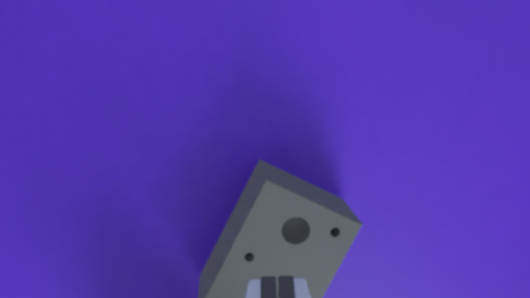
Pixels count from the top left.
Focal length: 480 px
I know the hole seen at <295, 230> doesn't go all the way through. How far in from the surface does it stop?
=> 5 millimetres.
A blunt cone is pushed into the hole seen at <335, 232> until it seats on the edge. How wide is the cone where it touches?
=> 4 millimetres.
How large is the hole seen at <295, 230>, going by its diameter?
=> 13 millimetres.
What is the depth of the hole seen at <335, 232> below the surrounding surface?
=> 7 millimetres.
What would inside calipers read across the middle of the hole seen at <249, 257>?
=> 4 millimetres.
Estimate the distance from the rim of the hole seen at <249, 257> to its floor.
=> 6 millimetres.
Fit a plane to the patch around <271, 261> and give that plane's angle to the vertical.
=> 90°.
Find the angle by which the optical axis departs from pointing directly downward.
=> 14°.
